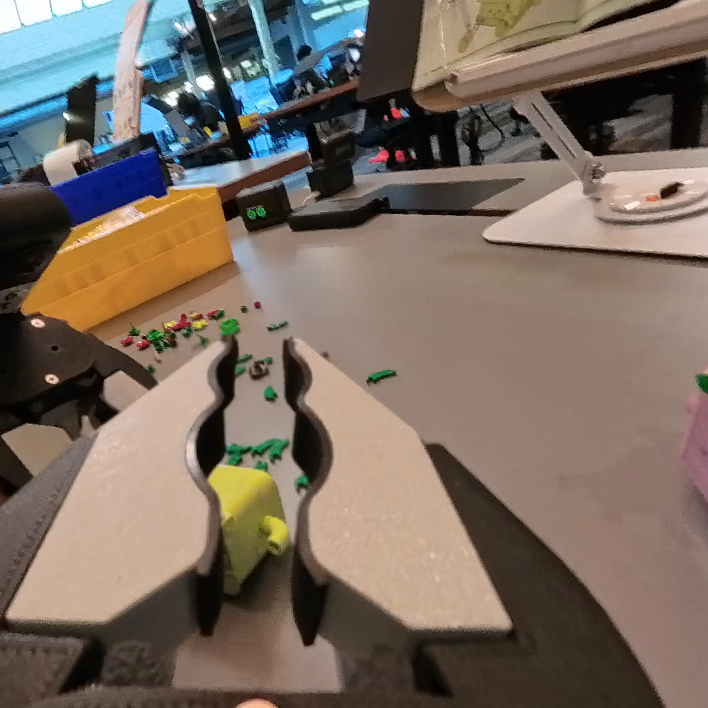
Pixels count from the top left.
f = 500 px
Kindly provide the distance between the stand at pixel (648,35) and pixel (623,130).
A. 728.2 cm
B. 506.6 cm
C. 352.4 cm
C

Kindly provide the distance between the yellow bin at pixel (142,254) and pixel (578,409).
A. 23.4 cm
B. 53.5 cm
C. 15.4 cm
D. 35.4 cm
B

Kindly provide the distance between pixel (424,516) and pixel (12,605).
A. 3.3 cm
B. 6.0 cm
B

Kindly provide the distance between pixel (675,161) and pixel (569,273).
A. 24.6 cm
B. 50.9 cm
A

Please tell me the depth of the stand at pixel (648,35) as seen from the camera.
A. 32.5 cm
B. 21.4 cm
A

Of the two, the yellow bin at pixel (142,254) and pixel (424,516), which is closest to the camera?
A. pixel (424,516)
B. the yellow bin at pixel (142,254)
A

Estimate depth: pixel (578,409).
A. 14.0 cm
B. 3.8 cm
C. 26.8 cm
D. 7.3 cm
C

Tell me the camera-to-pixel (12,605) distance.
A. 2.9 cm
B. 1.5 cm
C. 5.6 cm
C

